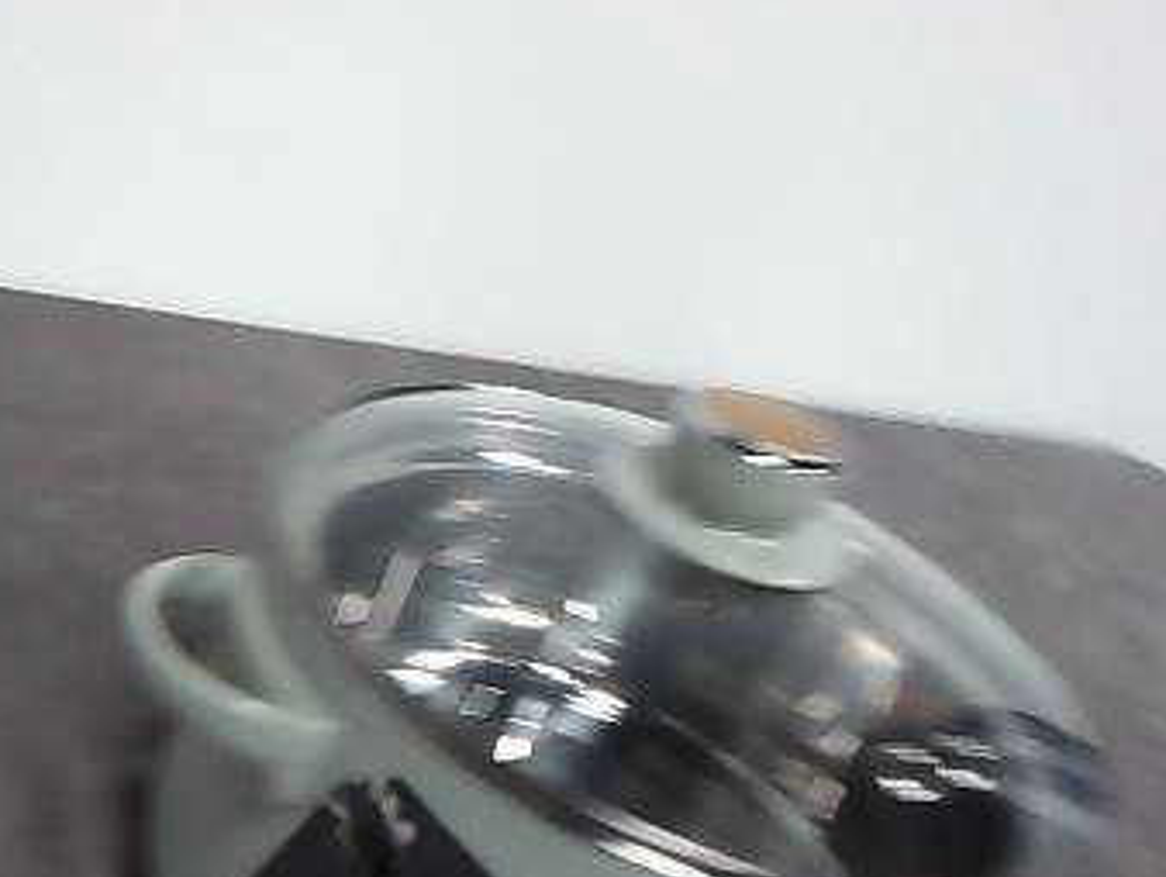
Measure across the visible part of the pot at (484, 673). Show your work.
True size ~ 25.4 cm
Endpoints: (138, 574), (1102, 852)
Size in pixels = sqrt((1102 - 138)**2 + (852 - 574)**2) = 1003 px
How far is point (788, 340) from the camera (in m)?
1.06
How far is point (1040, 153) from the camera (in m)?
1.03
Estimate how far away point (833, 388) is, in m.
1.10
